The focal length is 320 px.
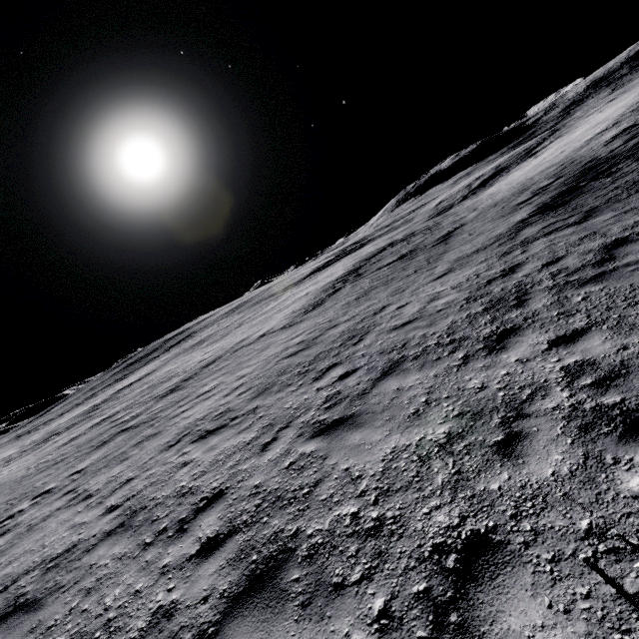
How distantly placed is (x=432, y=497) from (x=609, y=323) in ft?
12.4

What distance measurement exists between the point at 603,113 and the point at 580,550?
37.3 metres

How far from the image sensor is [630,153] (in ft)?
43.7

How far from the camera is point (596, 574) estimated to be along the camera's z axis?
221cm

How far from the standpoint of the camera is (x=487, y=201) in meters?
21.3

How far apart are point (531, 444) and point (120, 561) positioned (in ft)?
19.8

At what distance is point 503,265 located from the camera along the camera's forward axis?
949 centimetres

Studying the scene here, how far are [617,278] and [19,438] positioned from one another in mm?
60858

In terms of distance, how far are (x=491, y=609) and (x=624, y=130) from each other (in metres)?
23.8

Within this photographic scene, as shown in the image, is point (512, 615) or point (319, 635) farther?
point (319, 635)

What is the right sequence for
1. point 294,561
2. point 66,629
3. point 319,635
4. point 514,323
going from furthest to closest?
point 514,323, point 66,629, point 294,561, point 319,635

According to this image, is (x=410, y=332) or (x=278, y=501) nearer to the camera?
(x=278, y=501)

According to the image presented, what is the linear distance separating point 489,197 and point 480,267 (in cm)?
1559

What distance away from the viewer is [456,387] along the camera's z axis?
4.95 m

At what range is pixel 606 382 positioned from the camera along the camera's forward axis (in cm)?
369

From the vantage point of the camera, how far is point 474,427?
3998 mm

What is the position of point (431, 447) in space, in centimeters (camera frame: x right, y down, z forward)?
(141, 161, 402)

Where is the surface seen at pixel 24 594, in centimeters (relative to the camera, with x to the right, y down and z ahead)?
(-499, 465, 540)

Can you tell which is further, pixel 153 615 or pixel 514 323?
pixel 514 323

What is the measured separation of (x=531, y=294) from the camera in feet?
22.4

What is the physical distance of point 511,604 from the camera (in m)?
2.28

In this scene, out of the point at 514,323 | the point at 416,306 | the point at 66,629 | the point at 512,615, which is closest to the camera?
the point at 512,615

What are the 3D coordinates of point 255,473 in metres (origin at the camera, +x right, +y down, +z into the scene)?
(-1.08, 2.59, 5.36)
